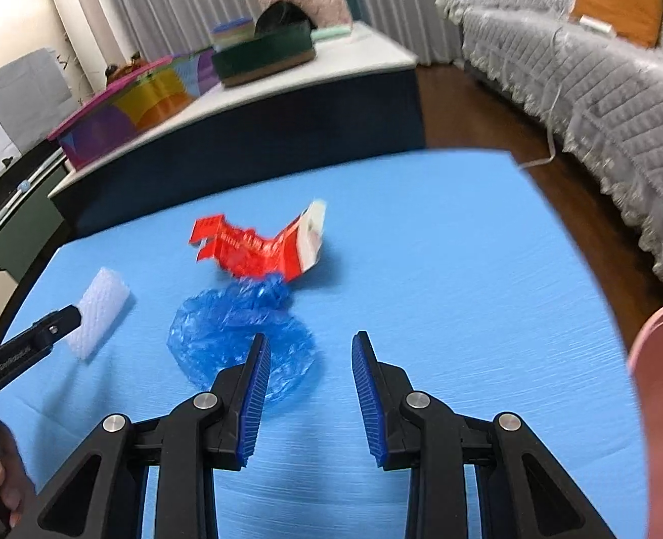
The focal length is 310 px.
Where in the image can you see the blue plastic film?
(240, 330)

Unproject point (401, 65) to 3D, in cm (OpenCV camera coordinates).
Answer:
(7.0, -19.4, 24.5)

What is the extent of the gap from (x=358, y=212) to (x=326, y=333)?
0.376 feet

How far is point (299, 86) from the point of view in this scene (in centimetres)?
26.3

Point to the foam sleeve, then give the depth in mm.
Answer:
[101, 316], 221 mm

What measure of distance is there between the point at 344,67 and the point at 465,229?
20.5cm

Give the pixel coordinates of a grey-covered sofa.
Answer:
[604,83]

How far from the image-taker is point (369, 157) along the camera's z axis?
316 millimetres

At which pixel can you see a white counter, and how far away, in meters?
(289,83), 0.270 meters

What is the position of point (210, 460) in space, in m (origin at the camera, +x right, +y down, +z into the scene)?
(-0.029, 0.047, 0.062)

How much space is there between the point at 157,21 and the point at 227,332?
242.0 centimetres

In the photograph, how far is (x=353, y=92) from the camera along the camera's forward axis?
0.874ft

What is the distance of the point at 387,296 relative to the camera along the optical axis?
0.196 metres

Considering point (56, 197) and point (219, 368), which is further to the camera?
point (56, 197)

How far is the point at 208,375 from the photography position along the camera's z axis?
0.170 m

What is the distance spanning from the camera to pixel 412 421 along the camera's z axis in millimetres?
73

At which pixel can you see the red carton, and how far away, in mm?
[263,248], 246 mm

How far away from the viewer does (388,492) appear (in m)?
0.118

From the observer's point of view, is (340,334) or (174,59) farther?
(174,59)

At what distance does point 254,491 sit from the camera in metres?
0.129

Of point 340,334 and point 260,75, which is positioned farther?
point 260,75

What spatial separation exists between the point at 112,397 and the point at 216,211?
0.718ft
